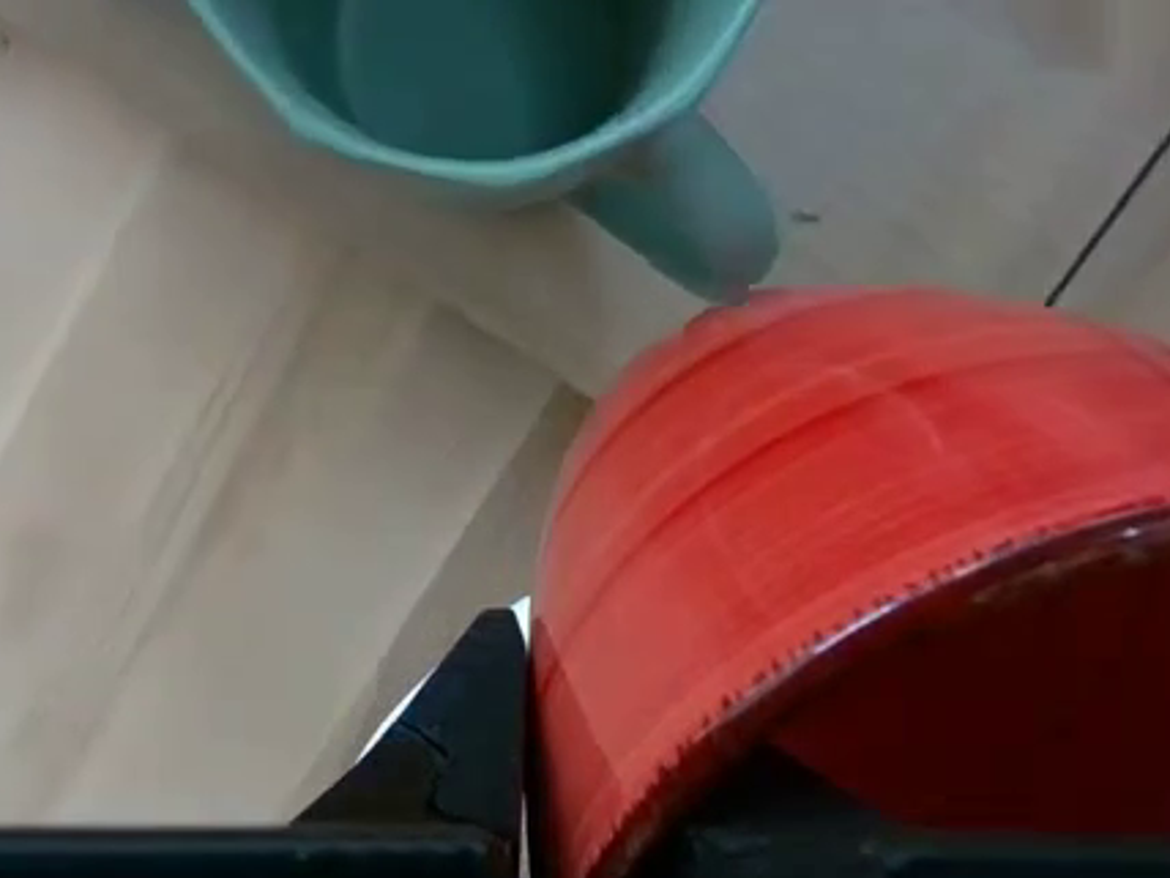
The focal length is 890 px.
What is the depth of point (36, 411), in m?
0.27
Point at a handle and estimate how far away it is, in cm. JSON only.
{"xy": [679, 201], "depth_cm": 21.5}
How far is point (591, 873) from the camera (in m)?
0.06
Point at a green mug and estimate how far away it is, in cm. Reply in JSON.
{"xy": [515, 99], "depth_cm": 21.7}
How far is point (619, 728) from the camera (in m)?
0.07
